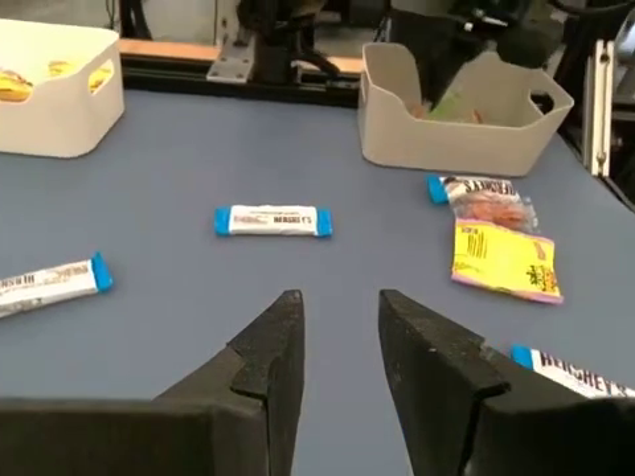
the spot at (x=212, y=102) observed depth ... 517 mm
depth reading for the spot at (x=248, y=269) ... 317 mm
the spot at (x=213, y=369) depth estimate ... 65 mm
distance from camera to the spot at (x=578, y=385) ... 252 mm
viewer distance to the spot at (x=68, y=82) ... 360 mm
sensor-to-spot at (x=577, y=454) distance ... 41 mm
the spot at (x=457, y=135) distance from lens ... 411 mm
the spot at (x=577, y=454) to the spot at (x=578, y=385) dist ... 255 mm
